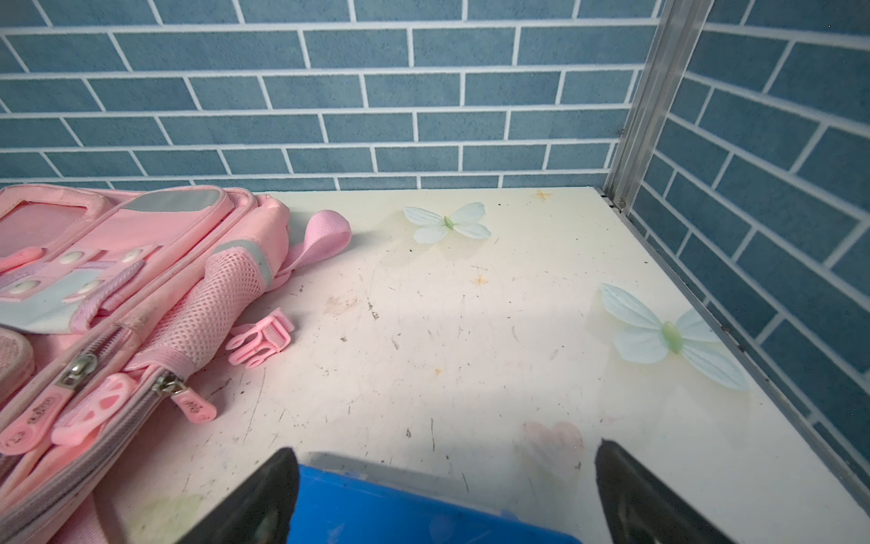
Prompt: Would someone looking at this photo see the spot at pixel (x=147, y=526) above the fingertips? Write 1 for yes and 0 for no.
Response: 0

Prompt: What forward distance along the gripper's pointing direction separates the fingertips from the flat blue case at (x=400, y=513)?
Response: 23mm

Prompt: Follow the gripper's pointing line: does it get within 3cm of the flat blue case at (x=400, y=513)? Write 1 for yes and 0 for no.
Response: 0

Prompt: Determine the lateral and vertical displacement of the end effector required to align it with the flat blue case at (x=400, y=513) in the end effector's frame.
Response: 19mm to the left; 69mm down

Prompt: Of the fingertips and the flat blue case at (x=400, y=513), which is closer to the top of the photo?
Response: the fingertips

